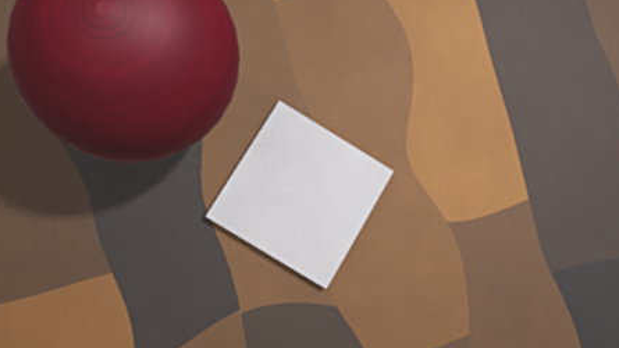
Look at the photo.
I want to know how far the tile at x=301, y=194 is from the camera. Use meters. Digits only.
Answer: 0.202
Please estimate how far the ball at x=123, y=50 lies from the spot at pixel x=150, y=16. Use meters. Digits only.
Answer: 0.012
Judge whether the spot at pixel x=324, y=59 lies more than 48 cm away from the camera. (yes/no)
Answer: no
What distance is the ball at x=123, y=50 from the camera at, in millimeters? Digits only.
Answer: 140
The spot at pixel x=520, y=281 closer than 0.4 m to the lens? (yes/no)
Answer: yes
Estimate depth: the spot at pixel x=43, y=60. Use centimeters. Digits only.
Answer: 14.2
